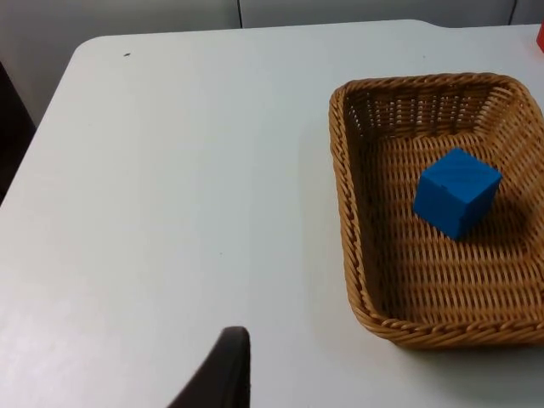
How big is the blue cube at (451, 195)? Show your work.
Real size ≈ 7.0 cm
Endpoints: (433, 225), (476, 158)
Apparent size = √((476 - 433)² + (225 - 158)²) = 80 px
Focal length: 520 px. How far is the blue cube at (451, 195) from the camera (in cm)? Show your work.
Distance from the camera = focal length × real size / apparent size = 520 × 7.0 / 80 = 45.5 cm
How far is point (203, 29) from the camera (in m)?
0.844
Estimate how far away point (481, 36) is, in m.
0.716
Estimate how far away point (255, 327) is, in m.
0.444
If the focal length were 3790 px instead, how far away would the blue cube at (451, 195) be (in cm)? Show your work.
Distance from the camera = focal length × real size / apparent size = 3790 × 7.0 / 80 = 331.6 cm
